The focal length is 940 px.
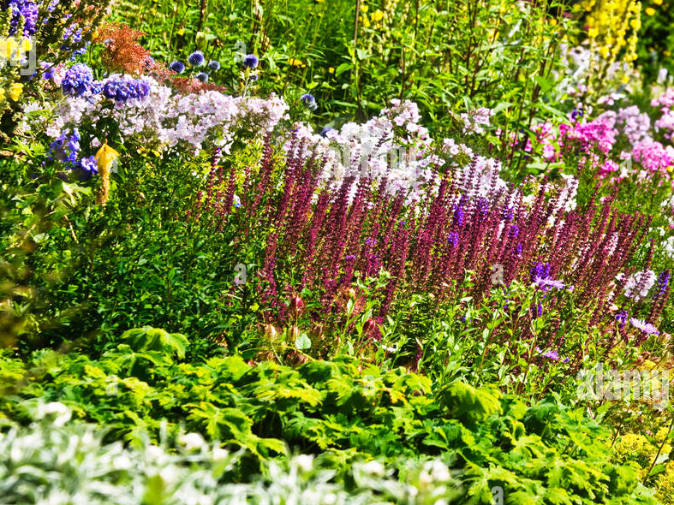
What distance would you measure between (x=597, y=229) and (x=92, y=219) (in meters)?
2.35

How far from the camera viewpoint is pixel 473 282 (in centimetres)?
395

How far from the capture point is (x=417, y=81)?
21.0 ft

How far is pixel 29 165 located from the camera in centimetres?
394

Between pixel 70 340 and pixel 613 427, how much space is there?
2.16 m

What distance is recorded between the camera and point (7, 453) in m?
2.12

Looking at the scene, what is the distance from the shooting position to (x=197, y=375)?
2757 millimetres

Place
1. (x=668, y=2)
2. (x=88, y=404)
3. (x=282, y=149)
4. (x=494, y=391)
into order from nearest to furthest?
(x=88, y=404)
(x=494, y=391)
(x=282, y=149)
(x=668, y=2)

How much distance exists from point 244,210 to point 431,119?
258 cm

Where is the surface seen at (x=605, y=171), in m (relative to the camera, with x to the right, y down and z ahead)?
(1.85, -0.56, 6.42)

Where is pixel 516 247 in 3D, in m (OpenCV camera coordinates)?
(0.77, -0.02, 4.00)

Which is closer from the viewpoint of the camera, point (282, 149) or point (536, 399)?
point (536, 399)

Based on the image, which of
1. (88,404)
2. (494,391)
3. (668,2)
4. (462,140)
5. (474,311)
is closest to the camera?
(88,404)

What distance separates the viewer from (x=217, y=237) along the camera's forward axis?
3655 millimetres

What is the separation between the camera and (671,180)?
7.03 m

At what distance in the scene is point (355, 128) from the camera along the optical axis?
487 cm

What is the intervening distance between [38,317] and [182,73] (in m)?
2.44

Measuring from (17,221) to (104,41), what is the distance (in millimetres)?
2282

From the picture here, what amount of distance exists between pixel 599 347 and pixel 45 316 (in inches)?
89.9

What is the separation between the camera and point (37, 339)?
3.32 meters

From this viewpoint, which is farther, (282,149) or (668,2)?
(668,2)

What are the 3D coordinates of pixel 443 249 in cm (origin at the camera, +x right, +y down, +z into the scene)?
(45, -1, 401)
